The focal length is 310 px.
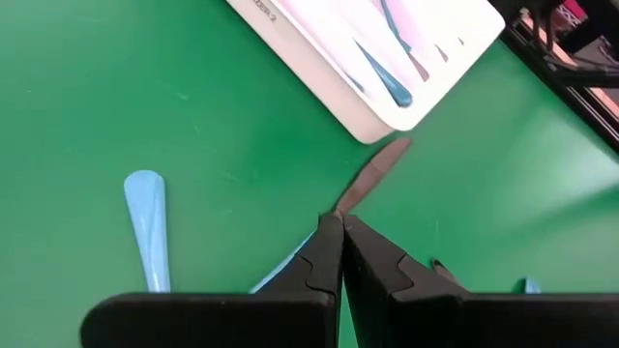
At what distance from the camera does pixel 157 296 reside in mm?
35

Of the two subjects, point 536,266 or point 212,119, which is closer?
point 212,119

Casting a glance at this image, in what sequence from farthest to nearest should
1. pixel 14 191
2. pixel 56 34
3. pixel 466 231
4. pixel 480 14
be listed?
pixel 480 14 > pixel 466 231 > pixel 56 34 > pixel 14 191

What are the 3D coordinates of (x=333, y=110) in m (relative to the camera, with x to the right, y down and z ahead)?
(0.018, -0.056, 0.262)

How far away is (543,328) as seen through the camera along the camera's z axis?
0.036m

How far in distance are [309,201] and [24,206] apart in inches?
6.46

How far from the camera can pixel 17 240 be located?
155mm

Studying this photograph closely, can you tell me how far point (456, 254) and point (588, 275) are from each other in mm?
192

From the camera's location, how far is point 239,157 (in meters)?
0.223

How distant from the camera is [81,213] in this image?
17.1 cm

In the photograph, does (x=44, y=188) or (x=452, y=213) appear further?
(x=452, y=213)

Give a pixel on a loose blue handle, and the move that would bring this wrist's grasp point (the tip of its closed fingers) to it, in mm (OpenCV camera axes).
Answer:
[146, 222], offset (-105, 7, 70)

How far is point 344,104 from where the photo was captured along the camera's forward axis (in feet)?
0.826

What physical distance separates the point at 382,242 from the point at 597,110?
2.005 ft

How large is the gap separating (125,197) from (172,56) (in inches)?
4.52

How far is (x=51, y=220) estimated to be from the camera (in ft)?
0.537

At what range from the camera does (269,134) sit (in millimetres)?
241

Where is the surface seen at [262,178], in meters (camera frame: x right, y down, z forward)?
(-0.035, 0.000, 0.224)
